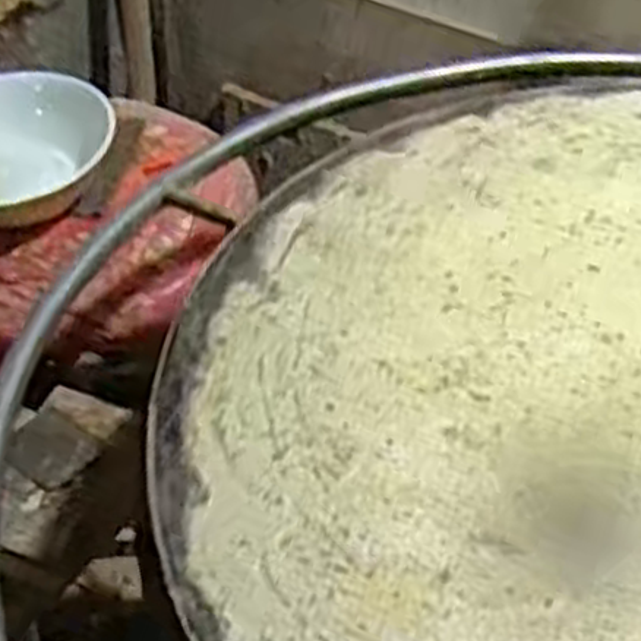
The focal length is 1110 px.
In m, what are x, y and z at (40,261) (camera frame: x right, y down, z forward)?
(-0.230, -0.048, 0.909)

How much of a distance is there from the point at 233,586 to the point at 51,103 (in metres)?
0.585

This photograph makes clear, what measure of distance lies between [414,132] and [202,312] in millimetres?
237

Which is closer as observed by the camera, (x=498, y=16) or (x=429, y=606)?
(x=429, y=606)

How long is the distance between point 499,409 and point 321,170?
0.783 ft

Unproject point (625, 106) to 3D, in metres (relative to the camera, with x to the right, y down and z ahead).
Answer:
(0.220, -0.154, 0.817)

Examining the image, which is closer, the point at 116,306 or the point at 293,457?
the point at 293,457

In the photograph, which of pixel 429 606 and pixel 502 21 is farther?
pixel 502 21

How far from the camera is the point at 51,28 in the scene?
4.300 feet

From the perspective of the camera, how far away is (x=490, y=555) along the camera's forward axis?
1.771 feet

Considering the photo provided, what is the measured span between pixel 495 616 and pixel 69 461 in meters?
0.394

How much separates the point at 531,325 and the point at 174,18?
0.898 metres

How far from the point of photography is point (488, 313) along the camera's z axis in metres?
0.662

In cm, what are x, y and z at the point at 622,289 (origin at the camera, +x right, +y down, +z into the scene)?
(18.3, -1.9, 68.0)

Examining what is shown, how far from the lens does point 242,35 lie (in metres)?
1.386

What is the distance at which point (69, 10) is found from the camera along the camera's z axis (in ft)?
4.377

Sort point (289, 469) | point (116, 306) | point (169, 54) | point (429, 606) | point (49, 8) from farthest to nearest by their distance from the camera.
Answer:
point (169, 54)
point (49, 8)
point (116, 306)
point (289, 469)
point (429, 606)

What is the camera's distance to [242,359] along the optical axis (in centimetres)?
63.5

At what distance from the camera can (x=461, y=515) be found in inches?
21.89

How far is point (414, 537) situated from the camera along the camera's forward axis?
54.7 centimetres

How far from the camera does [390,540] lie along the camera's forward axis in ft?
1.793

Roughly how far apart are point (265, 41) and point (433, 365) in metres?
0.839

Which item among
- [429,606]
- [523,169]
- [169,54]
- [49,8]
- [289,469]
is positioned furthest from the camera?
[169,54]
